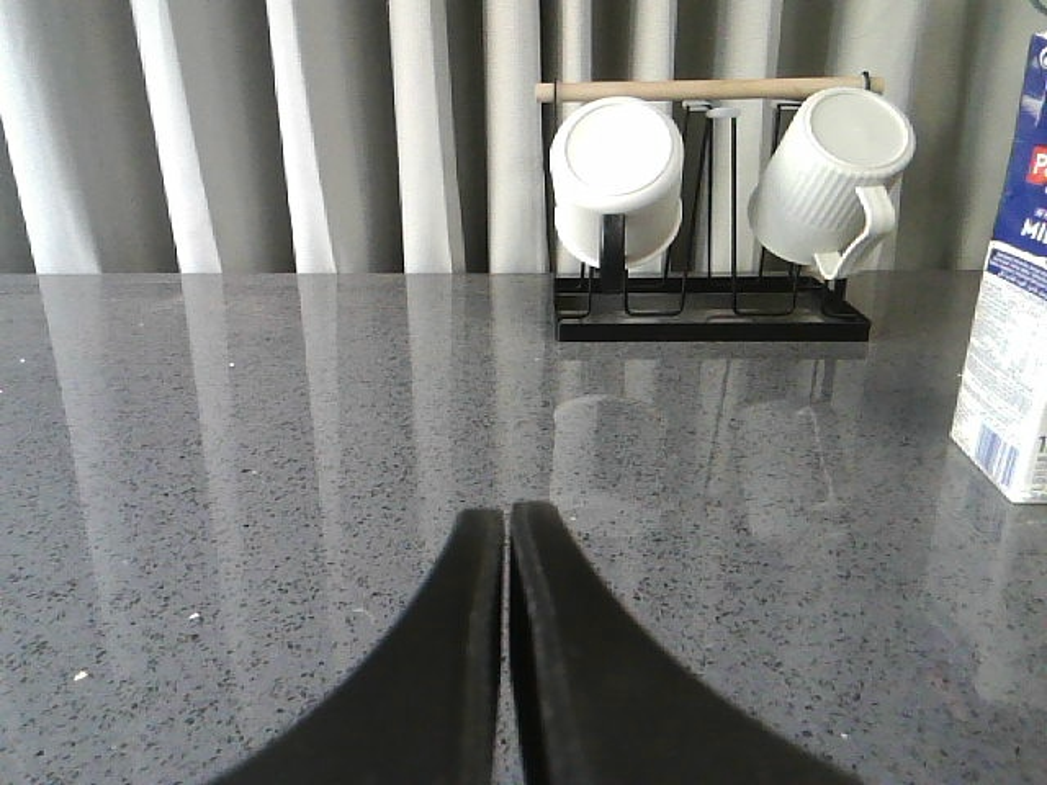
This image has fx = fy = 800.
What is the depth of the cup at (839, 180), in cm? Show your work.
Real size: about 8.3 cm
Opposite edges: (778, 150), (894, 208)
Size in the image = sqrt((894 - 778)^2 + (208 - 150)^2) = 130 px
Distance = focal length * real size / size in the image = 800 * 8.3 / 130 = 51.1 cm
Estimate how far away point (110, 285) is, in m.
0.762
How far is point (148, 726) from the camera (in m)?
0.258
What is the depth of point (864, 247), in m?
0.523
